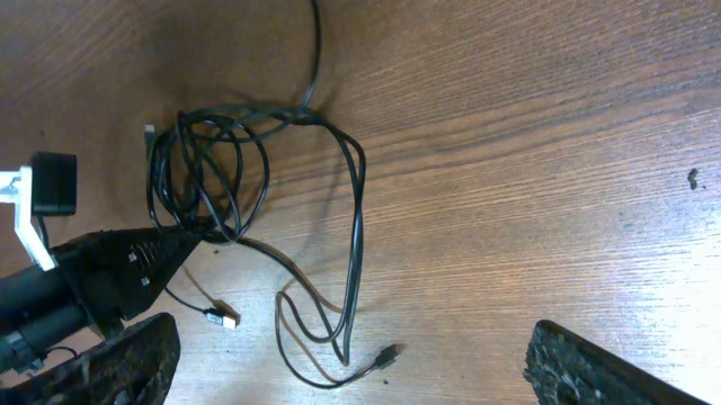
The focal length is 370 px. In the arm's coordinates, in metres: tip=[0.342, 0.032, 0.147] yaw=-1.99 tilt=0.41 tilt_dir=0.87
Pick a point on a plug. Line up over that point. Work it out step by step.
Plug: at (219, 316)
Spot straight below the gripper: (453, 186)
Offset right in the picture: about -0.213 m
Offset up in the picture: about -0.157 m
Picture right, in the arm's axes = (cos(yaw), sin(yaw)) = (cos(-1.99), sin(-1.99)) = (-0.407, -0.913)
Picture up, in the arm's axes = (-sin(yaw), cos(yaw)) = (0.913, -0.407)
Move = offset right * picture right + offset up * picture up = -0.213 * (-0.407, -0.913) + (-0.157) * (0.913, -0.407) = (-0.057, 0.258) m
Target = tip + move = (0.342, 0.032) + (-0.057, 0.258) = (0.285, 0.290) m
Distance to move = sqrt((-0.057)^2 + 0.258^2) = 0.264 m
Lined up before moving (within 0.02 m)? 0.264 >= 0.02, so no
